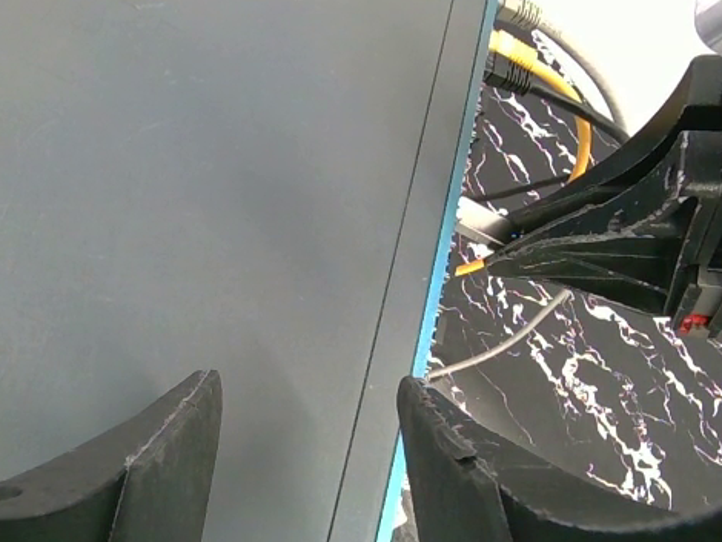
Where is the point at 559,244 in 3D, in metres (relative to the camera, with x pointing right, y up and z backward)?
(0.082, 0.011, -0.256)

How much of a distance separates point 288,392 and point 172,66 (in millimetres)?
132

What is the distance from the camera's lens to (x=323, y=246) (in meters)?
0.223

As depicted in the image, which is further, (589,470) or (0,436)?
(589,470)

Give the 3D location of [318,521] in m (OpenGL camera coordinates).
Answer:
(-0.014, -0.081, -0.187)

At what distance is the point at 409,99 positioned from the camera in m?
0.256

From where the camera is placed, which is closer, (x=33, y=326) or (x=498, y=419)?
(x=33, y=326)

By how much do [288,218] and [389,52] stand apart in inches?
3.61

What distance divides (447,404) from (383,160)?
0.141 meters

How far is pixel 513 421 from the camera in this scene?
1.896 ft

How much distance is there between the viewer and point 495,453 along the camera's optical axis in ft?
0.308

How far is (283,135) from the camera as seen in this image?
23.4 centimetres

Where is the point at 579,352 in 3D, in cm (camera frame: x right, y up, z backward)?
(22.6, -8.5, -63.1)

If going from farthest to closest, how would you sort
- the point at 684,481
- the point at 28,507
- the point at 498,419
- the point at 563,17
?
the point at 563,17 → the point at 684,481 → the point at 498,419 → the point at 28,507

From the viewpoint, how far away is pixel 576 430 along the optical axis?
59.6 centimetres

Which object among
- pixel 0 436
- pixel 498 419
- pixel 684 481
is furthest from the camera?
pixel 684 481

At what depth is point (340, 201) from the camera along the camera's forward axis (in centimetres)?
23.1

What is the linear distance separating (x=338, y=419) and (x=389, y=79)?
14.3 centimetres

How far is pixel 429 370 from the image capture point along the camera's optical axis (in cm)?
57.0

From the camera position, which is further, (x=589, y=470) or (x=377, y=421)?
(x=589, y=470)

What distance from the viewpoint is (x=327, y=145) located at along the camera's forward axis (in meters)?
0.238

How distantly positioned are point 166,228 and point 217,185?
25mm

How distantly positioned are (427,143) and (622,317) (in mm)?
497
